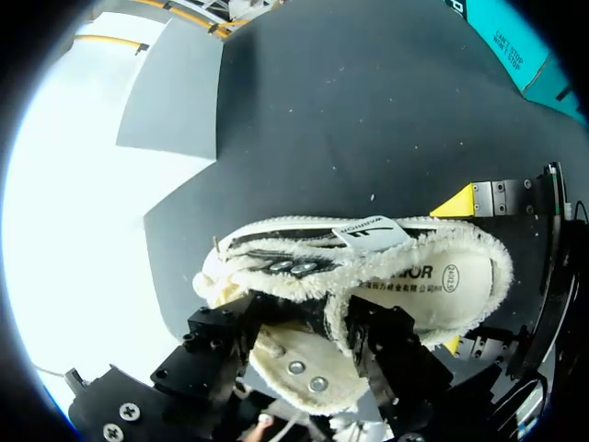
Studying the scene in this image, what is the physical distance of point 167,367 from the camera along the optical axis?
0.04m

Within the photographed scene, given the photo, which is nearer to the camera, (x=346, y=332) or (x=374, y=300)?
(x=346, y=332)

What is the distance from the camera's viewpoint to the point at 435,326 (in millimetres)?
88

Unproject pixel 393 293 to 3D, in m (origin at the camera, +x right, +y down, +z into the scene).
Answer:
(0.060, 0.043, 0.115)

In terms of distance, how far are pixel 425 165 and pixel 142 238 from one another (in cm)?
76.6

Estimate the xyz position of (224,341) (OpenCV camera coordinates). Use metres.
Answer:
(-0.034, 0.049, 0.068)

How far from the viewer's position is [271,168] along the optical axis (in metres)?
0.19

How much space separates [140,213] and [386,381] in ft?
1.86

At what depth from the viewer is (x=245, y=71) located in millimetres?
202

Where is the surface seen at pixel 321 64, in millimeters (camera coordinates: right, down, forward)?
(20, -174, 153)

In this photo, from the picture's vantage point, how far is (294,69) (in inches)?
6.61

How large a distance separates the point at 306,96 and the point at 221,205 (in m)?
0.16

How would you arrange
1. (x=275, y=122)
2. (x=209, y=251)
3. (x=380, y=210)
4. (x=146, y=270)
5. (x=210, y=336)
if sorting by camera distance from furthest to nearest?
(x=146, y=270) → (x=209, y=251) → (x=275, y=122) → (x=380, y=210) → (x=210, y=336)

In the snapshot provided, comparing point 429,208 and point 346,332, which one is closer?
point 346,332

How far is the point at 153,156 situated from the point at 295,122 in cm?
16.3

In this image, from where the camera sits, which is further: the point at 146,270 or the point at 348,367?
the point at 146,270

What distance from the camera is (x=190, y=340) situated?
2.47 inches

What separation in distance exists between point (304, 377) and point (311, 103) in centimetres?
22.1

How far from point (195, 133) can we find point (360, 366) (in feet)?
0.91

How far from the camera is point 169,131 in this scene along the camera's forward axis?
164 mm

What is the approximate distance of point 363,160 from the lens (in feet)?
0.48

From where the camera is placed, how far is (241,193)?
0.691 ft

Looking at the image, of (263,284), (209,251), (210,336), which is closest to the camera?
(210,336)
